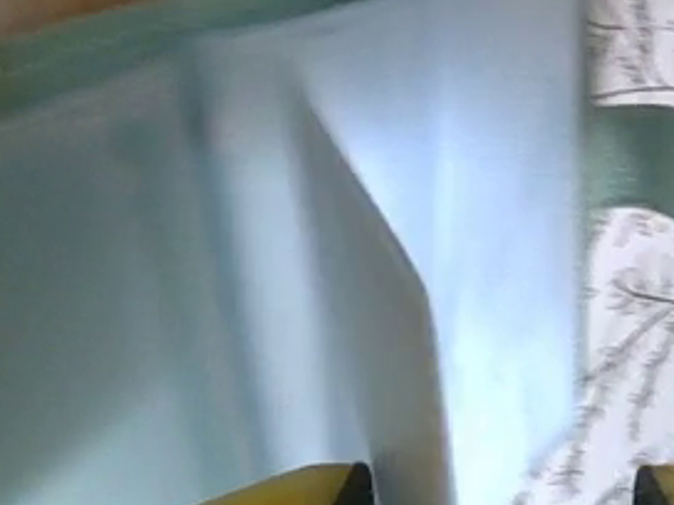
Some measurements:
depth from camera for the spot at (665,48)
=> 197 mm
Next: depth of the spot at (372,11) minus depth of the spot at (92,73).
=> 24 mm
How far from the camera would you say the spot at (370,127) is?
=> 128 mm
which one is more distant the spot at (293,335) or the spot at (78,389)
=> The spot at (293,335)
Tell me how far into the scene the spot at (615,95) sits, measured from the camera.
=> 187 mm
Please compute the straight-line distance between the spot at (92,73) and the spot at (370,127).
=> 39 mm
